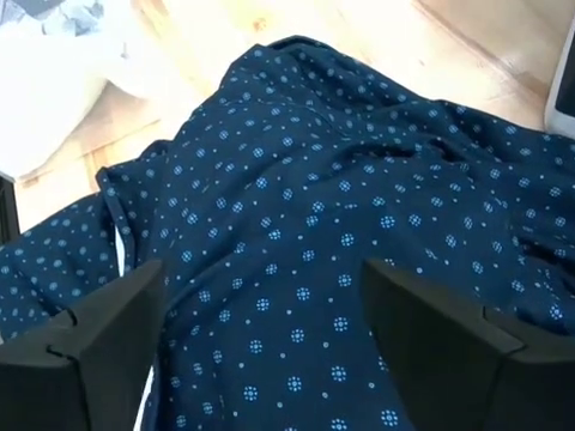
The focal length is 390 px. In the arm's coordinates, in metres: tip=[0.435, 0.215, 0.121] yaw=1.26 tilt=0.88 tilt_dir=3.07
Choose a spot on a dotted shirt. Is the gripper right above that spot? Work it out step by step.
Dotted shirt: at (324, 171)
Going straight down, the gripper lands at: (292, 310)
Gap right in the image: about 0.017 m
Gap up in the image: about 0.062 m
Image right, in the arm's axes = (cos(yaw), sin(yaw)) = (cos(1.26), sin(1.26)) = (0.306, 0.952)
Image up, in the arm's axes = (-sin(yaw), cos(yaw)) = (-0.952, 0.306)
Move = gap right * image right + gap up * image up = 0.017 * (0.306, 0.952) + 0.062 * (-0.952, 0.306) = (-0.054, 0.035) m
Target = tip + move = (0.435, 0.215) + (-0.054, 0.035) = (0.381, 0.250) m
Length of the move = sqrt((-0.054)^2 + 0.035^2) = 0.064 m
Lined up (within 0.02 m)? 0.064 >= 0.02, so no
